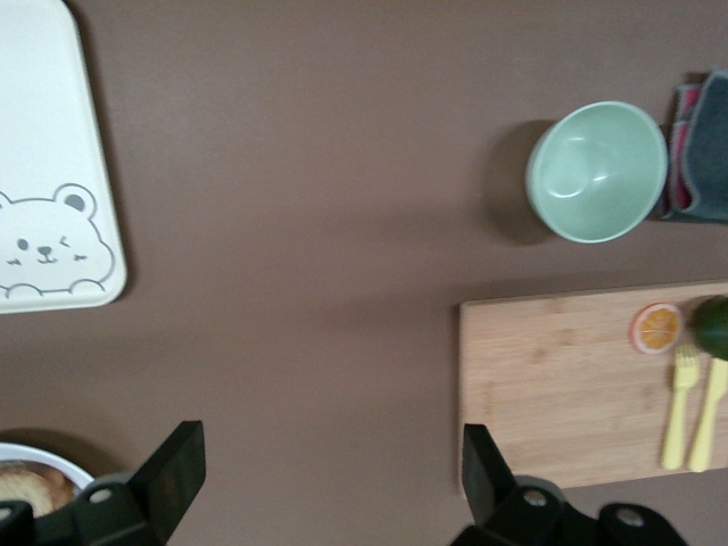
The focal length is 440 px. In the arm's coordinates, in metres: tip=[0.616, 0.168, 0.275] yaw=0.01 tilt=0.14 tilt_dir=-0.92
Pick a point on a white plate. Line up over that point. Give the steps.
White plate: at (61, 256)
Spot straight below the gripper: (329, 272)
Error right in the image ≈ -0.246 m
Error up in the image ≈ 0.025 m
Image right, in the arm's axes = (cos(yaw), sin(yaw)) = (cos(0.01), sin(0.01)) = (1.000, 0.010)
Image up, in the arm's axes = (-sin(yaw), cos(yaw)) = (-0.010, 1.000)
Move = error right × image right + error up × image up = -0.246 × (1.000, 0.010) + 0.025 × (-0.010, 1.000) = (-0.246, 0.023) m
Goal = tip + move = (0.616, 0.168) + (-0.246, 0.023) = (0.370, 0.191) m
Length of the move = √((-0.246)² + 0.023²) = 0.247 m
Lined up before the move (within 0.02 m)? 0.247 ≥ 0.02, so no
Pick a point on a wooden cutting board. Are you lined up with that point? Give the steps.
Wooden cutting board: at (572, 404)
Spot straight below the gripper: (329, 272)
Error right in the image ≈ 0.262 m
Error up in the image ≈ -0.158 m
Image right, in the arm's axes = (cos(yaw), sin(yaw)) = (cos(0.01), sin(0.01)) = (1.000, 0.010)
Image up, in the arm's axes = (-sin(yaw), cos(yaw)) = (-0.010, 1.000)
Move = error right × image right + error up × image up = 0.262 × (1.000, 0.010) + (-0.158) × (-0.010, 1.000) = (0.264, -0.155) m
Goal = tip + move = (0.616, 0.168) + (0.264, -0.155) = (0.880, 0.013) m
Length of the move = √(0.264² + (-0.155)²) = 0.306 m
Lined up (within 0.02 m)? 0.306 ≥ 0.02, so no
